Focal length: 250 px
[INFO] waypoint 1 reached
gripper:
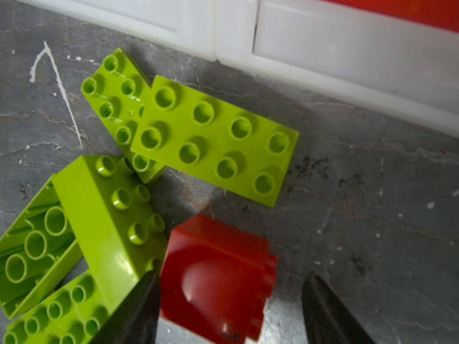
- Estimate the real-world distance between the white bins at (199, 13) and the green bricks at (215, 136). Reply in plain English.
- The direct distance between the white bins at (199, 13) and the green bricks at (215, 136) works out to 1.7in.
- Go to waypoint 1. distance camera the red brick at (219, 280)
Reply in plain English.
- The camera is separated from the red brick at (219, 280) by 3.7in.
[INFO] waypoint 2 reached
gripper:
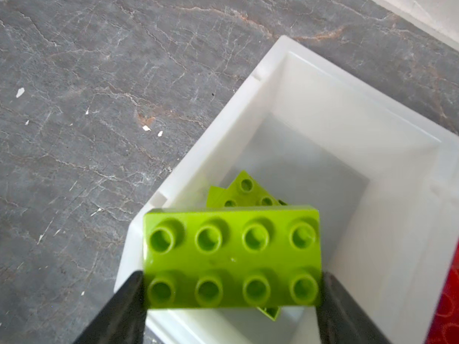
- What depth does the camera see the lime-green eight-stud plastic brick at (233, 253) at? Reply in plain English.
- Judging by eye, the lime-green eight-stud plastic brick at (233, 253) is 3.1in from the camera.
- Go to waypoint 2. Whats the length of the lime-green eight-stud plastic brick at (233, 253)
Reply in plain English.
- Physically, the lime-green eight-stud plastic brick at (233, 253) is about 2.1in in length.
